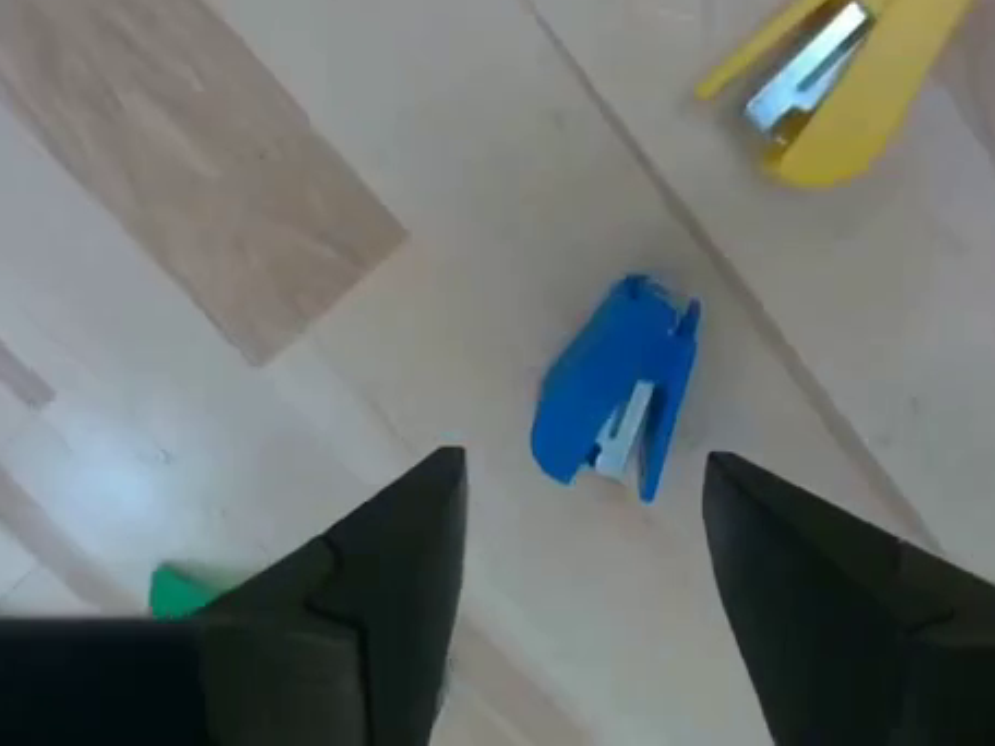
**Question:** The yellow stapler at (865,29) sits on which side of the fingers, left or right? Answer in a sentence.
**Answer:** To bring the tool in line with the yellow stapler at (865,29), nudge it right.

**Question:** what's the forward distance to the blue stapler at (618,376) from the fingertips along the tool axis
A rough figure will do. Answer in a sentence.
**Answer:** Along where the gripper points, the separation between its tips and the blue stapler at (618,376) is 2cm.

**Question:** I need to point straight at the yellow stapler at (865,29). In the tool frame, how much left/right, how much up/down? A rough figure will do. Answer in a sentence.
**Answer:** To center the yellow stapler at (865,29) on the tool axis, the gripper moves 4cm right and 6cm up.

